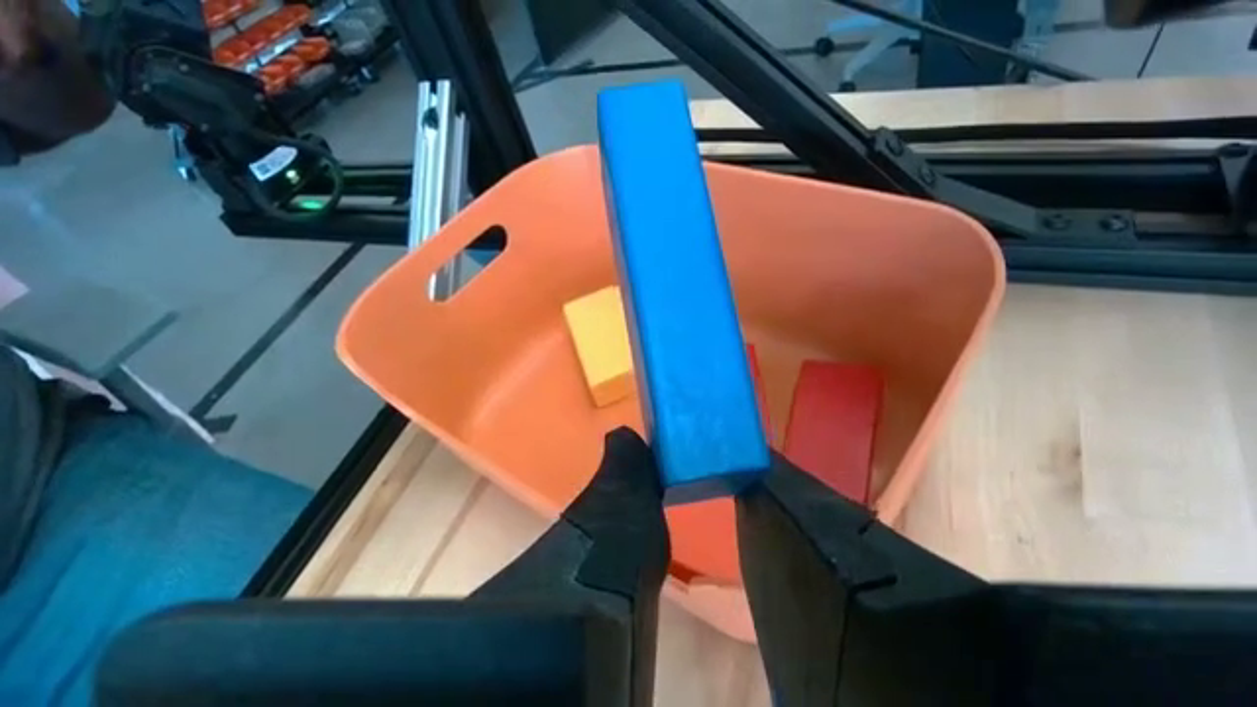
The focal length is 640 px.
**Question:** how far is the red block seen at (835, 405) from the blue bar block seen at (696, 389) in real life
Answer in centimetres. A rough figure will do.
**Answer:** 17

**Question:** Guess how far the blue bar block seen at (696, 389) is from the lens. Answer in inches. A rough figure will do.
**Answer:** 3

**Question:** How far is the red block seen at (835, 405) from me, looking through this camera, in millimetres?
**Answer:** 244

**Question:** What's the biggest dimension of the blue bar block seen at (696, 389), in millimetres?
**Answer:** 62

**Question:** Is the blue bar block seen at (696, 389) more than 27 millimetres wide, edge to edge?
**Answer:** nope

